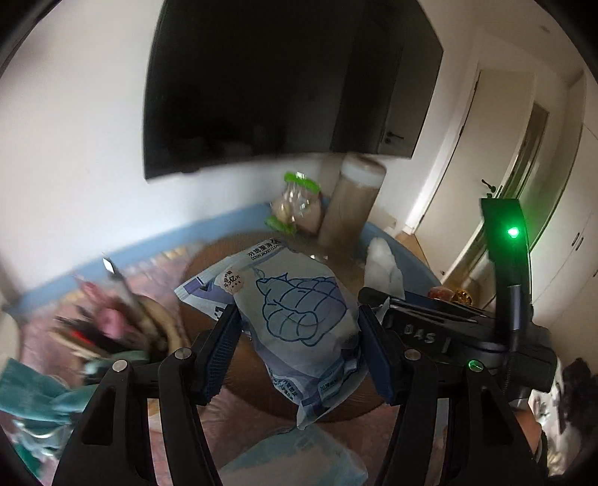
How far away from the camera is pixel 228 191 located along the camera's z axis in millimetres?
451

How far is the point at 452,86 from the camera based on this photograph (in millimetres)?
1028

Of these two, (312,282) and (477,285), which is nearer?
(312,282)

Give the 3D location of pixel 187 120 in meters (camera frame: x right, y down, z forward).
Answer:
(-0.125, -0.148, 0.212)

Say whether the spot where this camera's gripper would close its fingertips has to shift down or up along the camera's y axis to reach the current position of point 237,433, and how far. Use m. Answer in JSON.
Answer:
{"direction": "down", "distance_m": 0.153}

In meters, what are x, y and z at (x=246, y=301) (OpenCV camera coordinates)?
(-0.025, 0.026, 0.109)

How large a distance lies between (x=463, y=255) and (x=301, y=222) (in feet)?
5.877

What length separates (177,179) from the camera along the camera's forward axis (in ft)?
1.142

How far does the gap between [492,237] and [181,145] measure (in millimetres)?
303

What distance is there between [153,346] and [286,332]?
4.13 inches

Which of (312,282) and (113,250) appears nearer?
(312,282)

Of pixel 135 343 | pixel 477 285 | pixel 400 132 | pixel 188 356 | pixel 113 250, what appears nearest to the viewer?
pixel 188 356

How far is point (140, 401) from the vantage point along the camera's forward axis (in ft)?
0.174

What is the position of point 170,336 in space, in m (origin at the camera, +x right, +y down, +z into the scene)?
(-0.085, 0.059, 0.131)

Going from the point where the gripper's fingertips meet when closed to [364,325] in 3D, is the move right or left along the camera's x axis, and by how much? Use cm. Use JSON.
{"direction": "right", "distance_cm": 3.2}

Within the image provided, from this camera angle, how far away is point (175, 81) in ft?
0.559

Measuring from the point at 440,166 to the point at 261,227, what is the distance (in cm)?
204.1

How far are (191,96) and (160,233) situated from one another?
27.3 cm

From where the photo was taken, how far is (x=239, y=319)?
107 millimetres

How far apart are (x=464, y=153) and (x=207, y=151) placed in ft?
6.990

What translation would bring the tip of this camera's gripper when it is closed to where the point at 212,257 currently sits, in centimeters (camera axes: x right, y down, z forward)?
(-10.0, -2.6, 13.3)

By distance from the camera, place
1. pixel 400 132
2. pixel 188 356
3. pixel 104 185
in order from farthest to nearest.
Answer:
pixel 400 132, pixel 104 185, pixel 188 356

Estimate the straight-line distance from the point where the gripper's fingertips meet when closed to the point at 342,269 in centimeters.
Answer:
23.3

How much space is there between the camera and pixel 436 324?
0.339 ft

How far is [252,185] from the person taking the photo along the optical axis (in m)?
0.491

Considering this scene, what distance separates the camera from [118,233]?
1.016ft

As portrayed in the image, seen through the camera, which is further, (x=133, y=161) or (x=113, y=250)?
(x=113, y=250)
